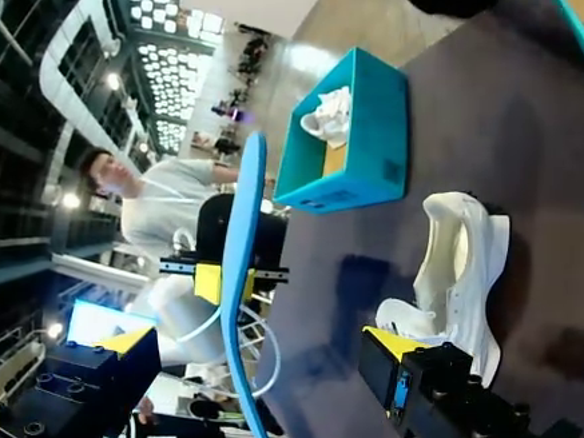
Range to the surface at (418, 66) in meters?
0.510 meters
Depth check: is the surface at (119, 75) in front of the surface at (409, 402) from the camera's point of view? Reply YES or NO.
NO
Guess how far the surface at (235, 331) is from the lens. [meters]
0.170 meters
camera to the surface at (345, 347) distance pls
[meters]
0.547 meters
